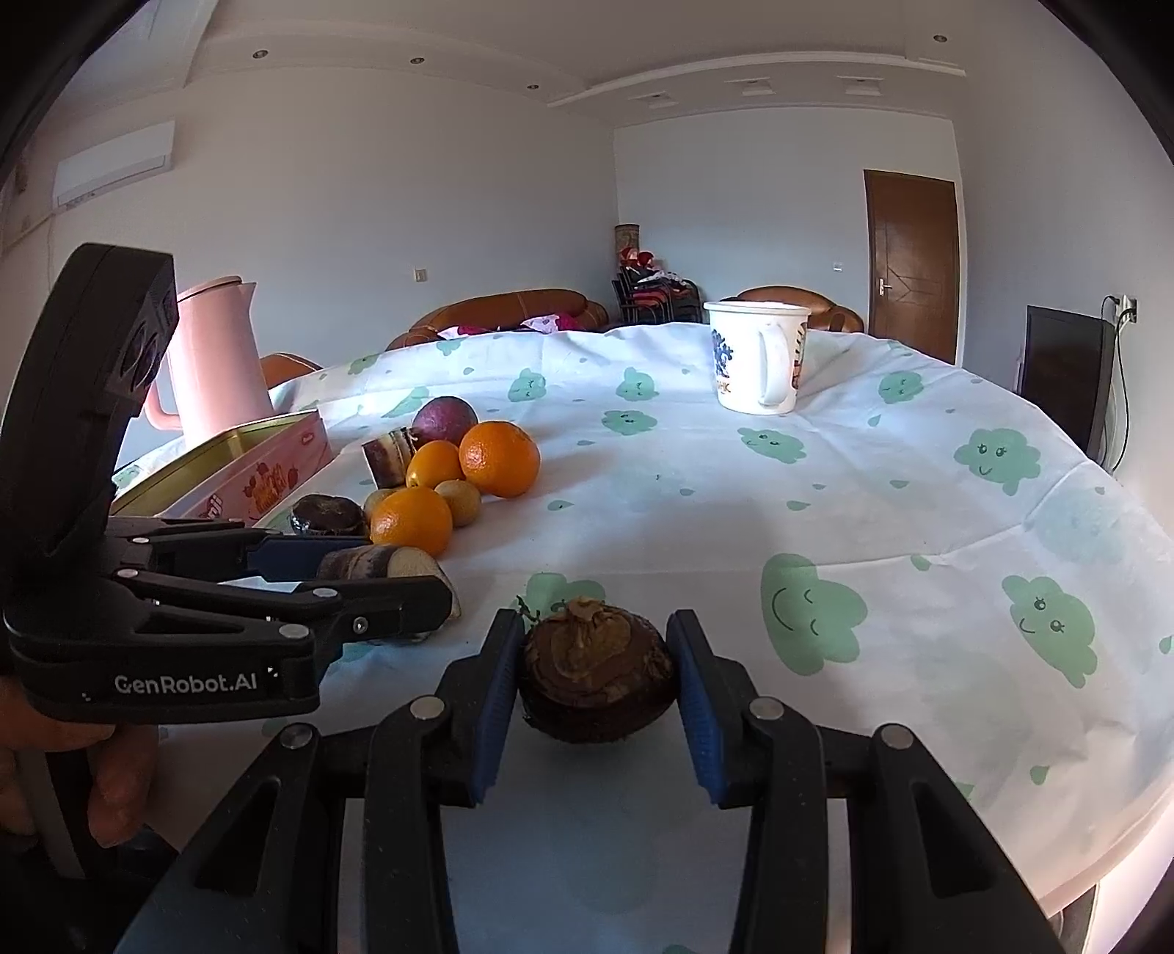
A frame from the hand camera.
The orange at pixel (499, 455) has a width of 4.6 centimeters.
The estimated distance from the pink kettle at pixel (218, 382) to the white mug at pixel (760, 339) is 60.5 centimeters.
